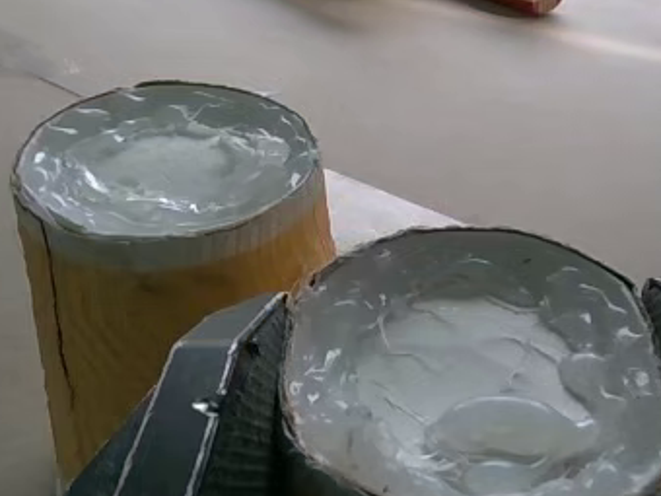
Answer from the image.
more distant: point (556, 255) or point (313, 448): point (556, 255)
depth of point (428, 69) (mm): 358
depth at point (619, 106) (mm): 328
point (111, 164) observed depth (mm): 142
point (374, 84) distance to camera (mm): 342
point (74, 246) range from camera (mm): 128
